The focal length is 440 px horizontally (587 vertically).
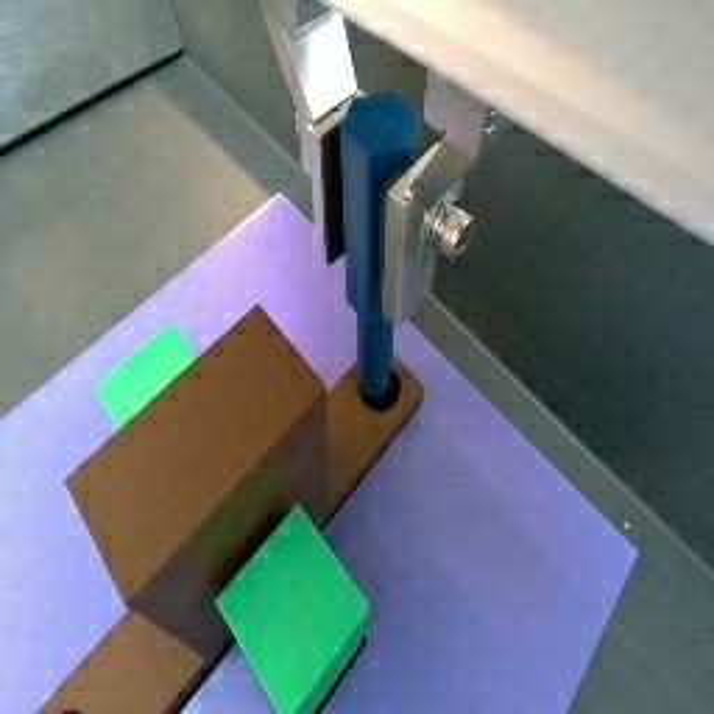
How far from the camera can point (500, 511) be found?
185 millimetres

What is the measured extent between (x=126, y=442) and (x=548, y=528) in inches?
6.39

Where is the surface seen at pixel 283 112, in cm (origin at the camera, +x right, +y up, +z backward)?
(-5.3, 14.7, -35.0)

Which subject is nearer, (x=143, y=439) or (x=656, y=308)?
(x=143, y=439)

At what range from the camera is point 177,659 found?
0.149 metres

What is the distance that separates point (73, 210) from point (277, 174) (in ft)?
0.513

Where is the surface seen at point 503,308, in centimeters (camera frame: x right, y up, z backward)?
(9.6, 2.2, -27.0)

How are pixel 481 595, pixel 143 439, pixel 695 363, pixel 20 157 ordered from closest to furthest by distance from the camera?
pixel 143 439 → pixel 481 595 → pixel 695 363 → pixel 20 157

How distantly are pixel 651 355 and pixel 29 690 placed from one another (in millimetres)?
289

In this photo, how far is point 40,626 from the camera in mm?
162

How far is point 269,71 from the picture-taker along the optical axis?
34.2cm

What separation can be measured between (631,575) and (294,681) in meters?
0.203

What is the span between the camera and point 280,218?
0.255 metres

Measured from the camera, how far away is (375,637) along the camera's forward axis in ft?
0.536

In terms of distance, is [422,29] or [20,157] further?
[20,157]

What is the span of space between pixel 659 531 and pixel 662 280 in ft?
0.350

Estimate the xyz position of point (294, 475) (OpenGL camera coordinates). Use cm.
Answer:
(-1.6, -2.7, -13.0)

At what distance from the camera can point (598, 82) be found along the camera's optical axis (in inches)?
2.43

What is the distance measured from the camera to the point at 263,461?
0.363ft

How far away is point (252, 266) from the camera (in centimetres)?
23.9

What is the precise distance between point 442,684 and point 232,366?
11.6 cm

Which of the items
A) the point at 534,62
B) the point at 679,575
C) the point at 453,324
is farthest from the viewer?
the point at 453,324

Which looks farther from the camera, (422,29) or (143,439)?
(143,439)
